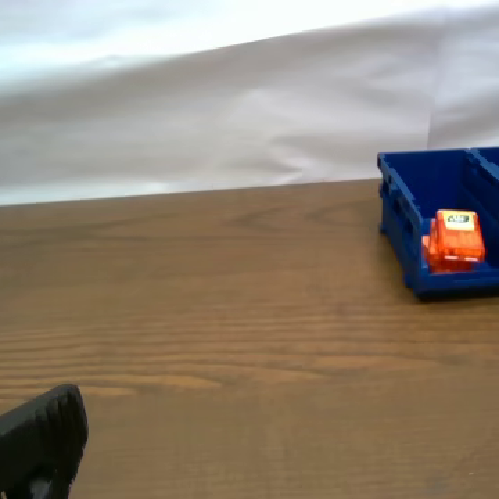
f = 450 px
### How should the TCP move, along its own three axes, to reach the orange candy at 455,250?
right by 12.2 centimetres / down by 9.9 centimetres / forward by 28.6 centimetres

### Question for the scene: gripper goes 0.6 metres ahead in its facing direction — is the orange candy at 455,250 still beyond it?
nope

